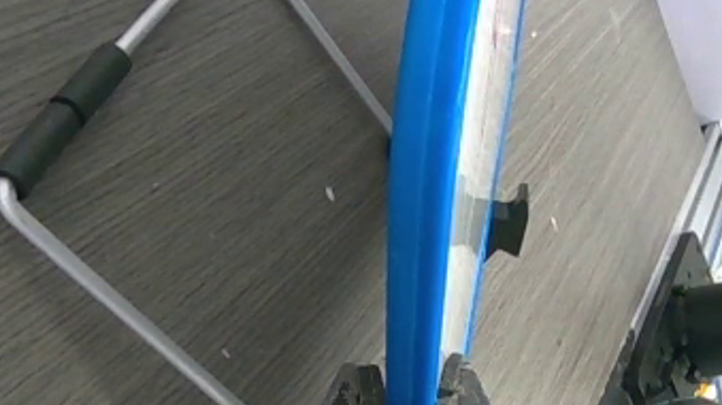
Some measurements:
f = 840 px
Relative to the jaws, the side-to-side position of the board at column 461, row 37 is 0.7 cm right.
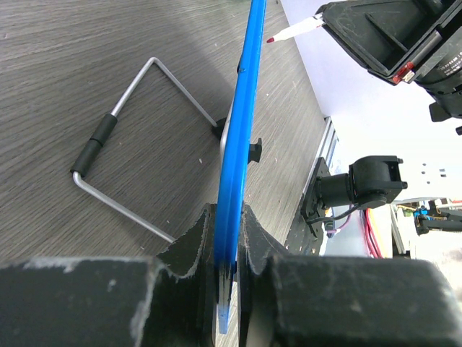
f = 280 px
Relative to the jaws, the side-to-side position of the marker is 7.1 cm right.
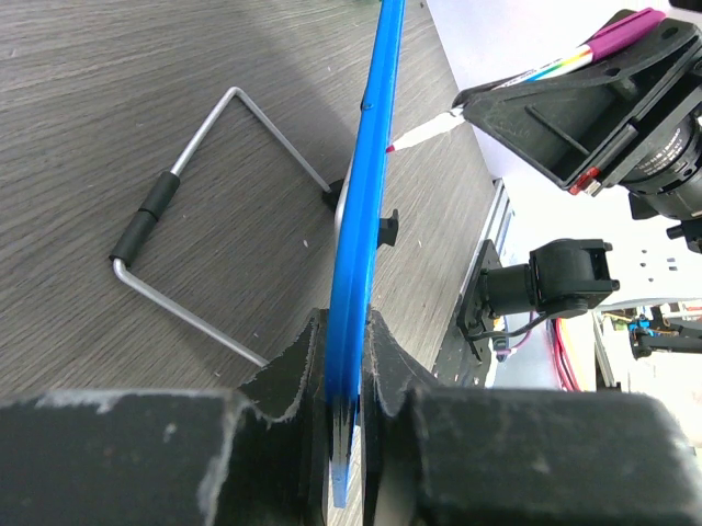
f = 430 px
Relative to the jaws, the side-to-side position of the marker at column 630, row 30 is 16.2 cm right.
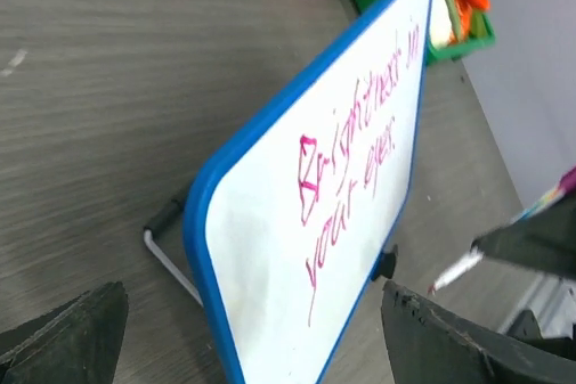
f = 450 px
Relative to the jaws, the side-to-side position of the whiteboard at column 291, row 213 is 1.6 cm right.
